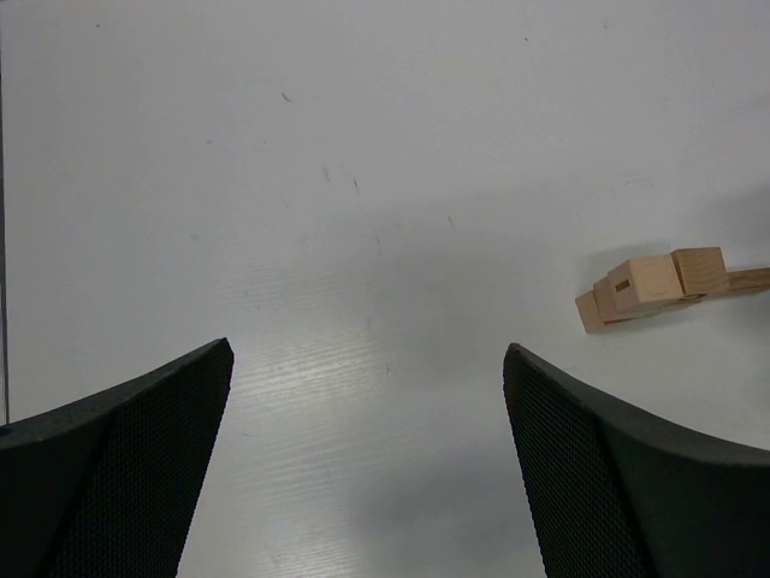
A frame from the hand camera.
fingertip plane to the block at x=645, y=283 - 4.5 inches
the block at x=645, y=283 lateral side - Right
